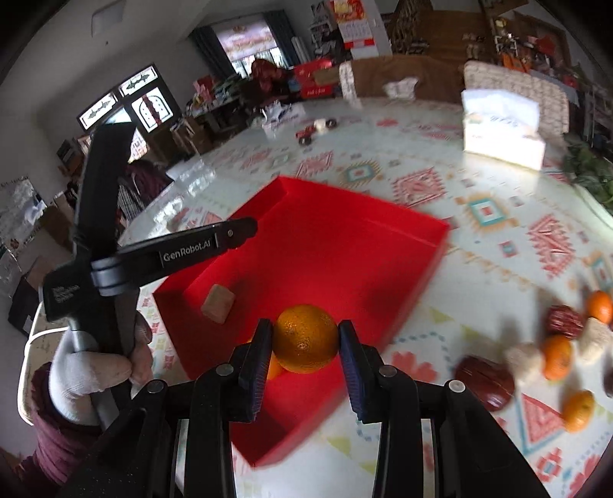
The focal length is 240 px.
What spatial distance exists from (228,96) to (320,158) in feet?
11.924

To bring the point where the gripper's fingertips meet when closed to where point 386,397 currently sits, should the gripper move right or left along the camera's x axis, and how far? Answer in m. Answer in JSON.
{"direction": "right", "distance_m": 0.028}

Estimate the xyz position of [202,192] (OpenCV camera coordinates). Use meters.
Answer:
(-0.222, -0.160, 0.472)

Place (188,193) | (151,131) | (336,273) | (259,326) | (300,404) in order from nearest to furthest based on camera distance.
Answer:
1. (259,326)
2. (300,404)
3. (336,273)
4. (188,193)
5. (151,131)

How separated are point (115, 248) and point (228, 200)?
318 millimetres

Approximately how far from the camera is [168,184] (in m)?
1.142

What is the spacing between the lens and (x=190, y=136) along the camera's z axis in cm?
345.4

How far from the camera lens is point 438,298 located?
16.8cm

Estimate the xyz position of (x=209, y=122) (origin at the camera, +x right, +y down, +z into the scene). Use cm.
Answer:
(-171.8, -261.1, 350.1)

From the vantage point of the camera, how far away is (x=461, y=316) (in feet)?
0.496

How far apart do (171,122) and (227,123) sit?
1509 mm

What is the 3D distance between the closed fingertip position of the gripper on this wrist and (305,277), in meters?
0.099

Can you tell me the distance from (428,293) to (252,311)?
0.160 metres

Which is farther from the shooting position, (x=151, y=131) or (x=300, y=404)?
(x=151, y=131)

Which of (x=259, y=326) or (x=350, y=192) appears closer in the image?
(x=259, y=326)

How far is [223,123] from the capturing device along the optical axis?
349.6 centimetres

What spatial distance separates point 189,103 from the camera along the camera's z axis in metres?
3.595

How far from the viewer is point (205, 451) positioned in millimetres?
42

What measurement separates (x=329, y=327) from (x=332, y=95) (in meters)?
2.817

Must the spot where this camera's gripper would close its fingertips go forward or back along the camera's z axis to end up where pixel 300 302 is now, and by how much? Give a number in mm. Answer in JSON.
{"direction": "forward", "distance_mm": 80}

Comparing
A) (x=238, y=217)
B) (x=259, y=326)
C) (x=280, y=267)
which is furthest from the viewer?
(x=238, y=217)

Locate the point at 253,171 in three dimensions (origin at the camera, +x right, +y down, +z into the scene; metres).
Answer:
(-0.099, -0.186, 0.440)

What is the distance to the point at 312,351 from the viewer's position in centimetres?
10.2

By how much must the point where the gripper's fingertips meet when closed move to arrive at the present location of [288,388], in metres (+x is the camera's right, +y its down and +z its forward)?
(-0.012, 0.059, 0.033)

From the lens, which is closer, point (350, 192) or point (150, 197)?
point (350, 192)

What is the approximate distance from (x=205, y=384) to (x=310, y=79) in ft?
9.723

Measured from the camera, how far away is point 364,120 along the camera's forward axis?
17.64 inches
